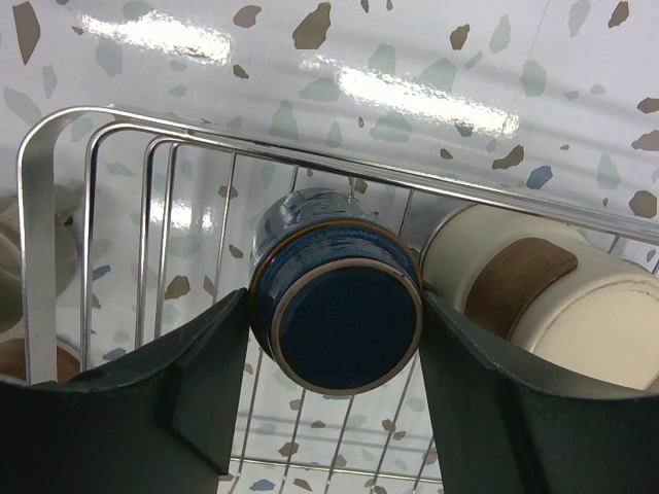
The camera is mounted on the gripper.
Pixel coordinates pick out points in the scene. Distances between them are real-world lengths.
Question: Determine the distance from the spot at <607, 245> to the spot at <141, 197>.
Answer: about 27.6 centimeters

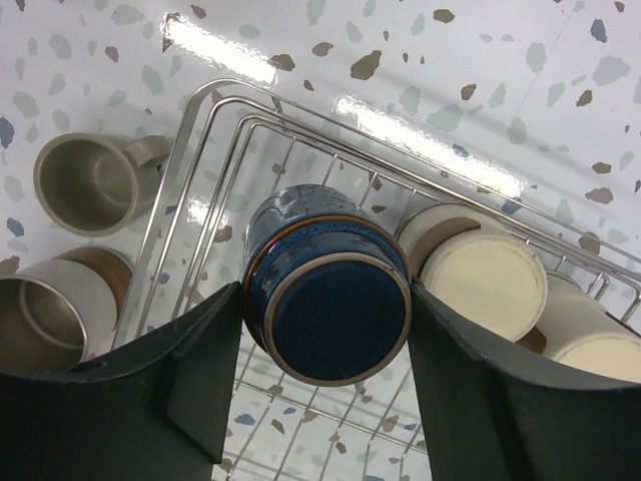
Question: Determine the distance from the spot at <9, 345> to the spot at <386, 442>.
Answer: about 30.8 centimeters

